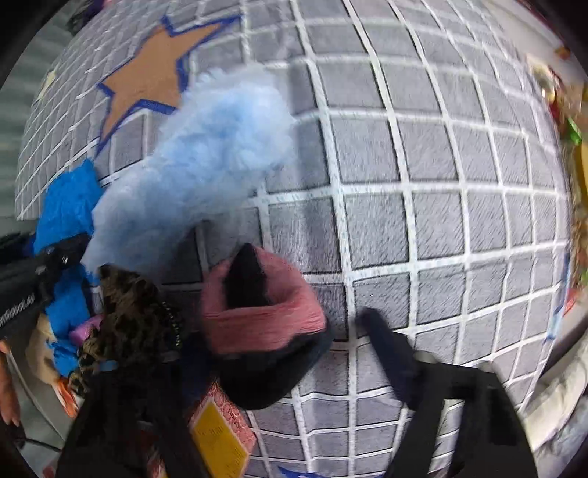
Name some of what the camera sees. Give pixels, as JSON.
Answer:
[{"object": "leopard-print cloth", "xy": [125, 313]}]

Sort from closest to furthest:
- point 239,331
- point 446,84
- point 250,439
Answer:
point 239,331 < point 446,84 < point 250,439

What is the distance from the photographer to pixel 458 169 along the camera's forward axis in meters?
0.108

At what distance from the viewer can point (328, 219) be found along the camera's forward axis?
4.72 inches

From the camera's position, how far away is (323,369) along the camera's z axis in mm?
134

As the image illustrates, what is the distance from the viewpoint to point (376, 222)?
0.386 ft

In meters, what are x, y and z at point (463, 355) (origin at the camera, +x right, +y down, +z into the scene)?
(0.128, 0.080, 0.124)

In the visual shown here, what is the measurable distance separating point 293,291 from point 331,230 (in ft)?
0.155

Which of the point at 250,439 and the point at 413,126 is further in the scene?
the point at 250,439

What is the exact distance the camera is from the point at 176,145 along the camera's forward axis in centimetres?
8.1

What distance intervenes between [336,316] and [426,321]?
0.199 feet

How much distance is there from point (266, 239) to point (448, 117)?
0.142m

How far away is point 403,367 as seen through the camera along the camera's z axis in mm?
71

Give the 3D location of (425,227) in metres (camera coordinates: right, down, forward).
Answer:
(0.075, -0.014, 0.116)

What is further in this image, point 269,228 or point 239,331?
point 269,228

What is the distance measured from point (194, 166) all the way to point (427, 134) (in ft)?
0.423

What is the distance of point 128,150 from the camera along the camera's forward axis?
12.5 centimetres

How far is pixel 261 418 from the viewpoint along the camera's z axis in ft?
0.478
